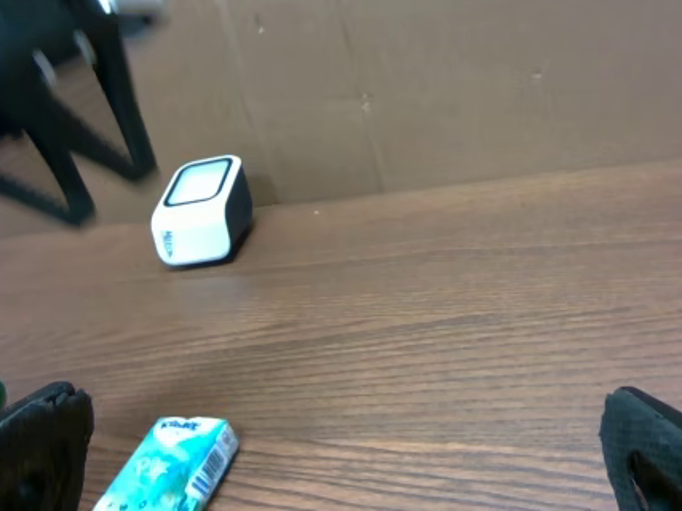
Operator: Is the small teal pack right of the gripper or left of it?
Robot: Left
Operator: If the end effector travels 20 cm straight along where it's pointed, does it stop short of the small teal pack? (yes/no)
Robot: No
Operator: Up-down offset from the TCP line to the small teal pack, per the wrist camera?
Robot: Down: 18.2 cm
